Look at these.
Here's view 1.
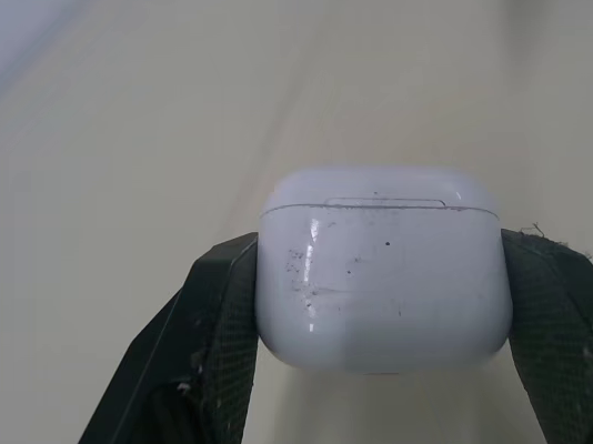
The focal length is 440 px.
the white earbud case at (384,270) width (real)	0.048 m
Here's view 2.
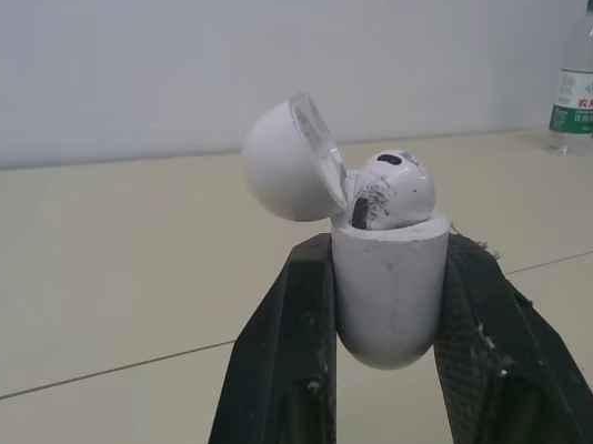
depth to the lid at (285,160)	0.067 m
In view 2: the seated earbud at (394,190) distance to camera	0.073 m
